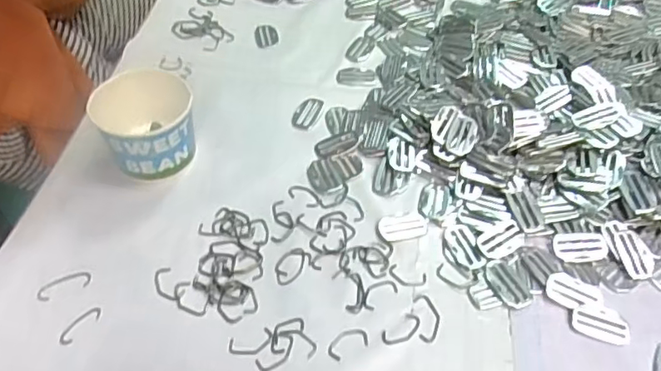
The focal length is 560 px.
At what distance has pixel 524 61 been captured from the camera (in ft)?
2.193

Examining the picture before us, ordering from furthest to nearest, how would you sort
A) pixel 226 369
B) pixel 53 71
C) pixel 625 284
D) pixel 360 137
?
pixel 53 71 → pixel 360 137 → pixel 625 284 → pixel 226 369

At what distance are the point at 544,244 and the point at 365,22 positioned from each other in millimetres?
383

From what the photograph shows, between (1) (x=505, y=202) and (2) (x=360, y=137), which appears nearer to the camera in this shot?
(1) (x=505, y=202)

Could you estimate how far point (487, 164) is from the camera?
559 mm

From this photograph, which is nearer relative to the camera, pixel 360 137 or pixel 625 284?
pixel 625 284

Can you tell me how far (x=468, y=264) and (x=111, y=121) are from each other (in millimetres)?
375

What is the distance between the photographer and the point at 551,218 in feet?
1.738

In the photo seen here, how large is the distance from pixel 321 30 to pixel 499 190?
1.079ft

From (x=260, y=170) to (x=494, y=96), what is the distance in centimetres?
26.6

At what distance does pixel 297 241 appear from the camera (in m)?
0.520

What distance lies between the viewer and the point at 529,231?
20.26 inches

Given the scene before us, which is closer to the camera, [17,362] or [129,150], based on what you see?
[17,362]

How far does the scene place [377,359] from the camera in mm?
447

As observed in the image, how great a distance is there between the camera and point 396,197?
0.555 metres

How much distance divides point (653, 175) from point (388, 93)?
0.279 m

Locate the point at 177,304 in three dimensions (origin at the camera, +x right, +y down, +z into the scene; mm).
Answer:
(-129, 101, 478)

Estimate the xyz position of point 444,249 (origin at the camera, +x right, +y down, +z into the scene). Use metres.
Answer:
(0.104, 0.058, 0.516)

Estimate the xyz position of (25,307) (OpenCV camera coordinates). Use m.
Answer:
(-0.256, 0.102, 0.475)

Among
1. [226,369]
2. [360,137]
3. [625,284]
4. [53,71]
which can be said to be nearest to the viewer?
[226,369]

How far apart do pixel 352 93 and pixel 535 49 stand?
23.0cm

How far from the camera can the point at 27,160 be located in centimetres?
73.8

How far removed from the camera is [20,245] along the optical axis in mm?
510
